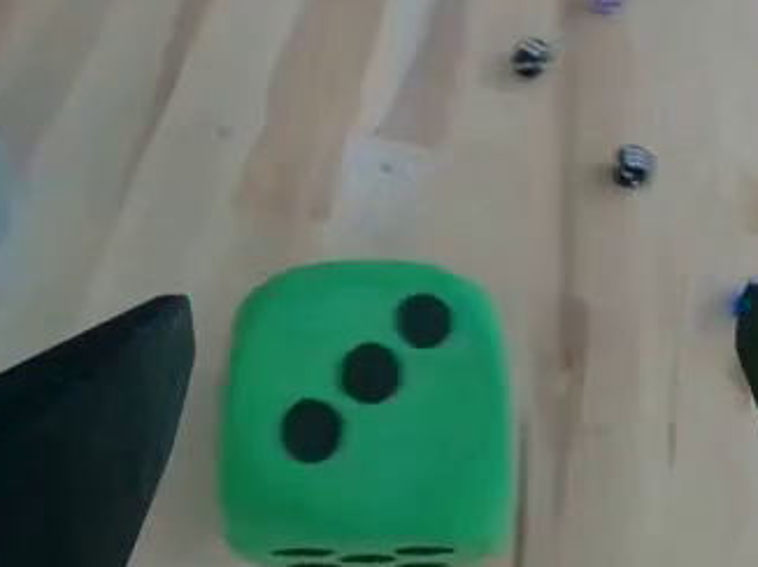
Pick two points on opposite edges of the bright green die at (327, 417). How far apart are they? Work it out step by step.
Physical size ≈ 7.5 cm
Endpoints: (224, 417), (510, 417)
Size in the image = 510 - 224 = 286 px
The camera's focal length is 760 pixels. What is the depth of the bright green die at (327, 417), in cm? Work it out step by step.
Distance from the camera = focal length × physical size / size in the image = 760 × 7.5 / 286 = 19.9 cm
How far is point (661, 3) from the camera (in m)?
0.410
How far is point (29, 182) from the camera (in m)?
0.323
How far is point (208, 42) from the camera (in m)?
0.374
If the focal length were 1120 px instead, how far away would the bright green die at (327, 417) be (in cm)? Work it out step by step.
Distance from the camera = focal length × physical size / size in the image = 1120 × 7.5 / 286 = 29.4 cm
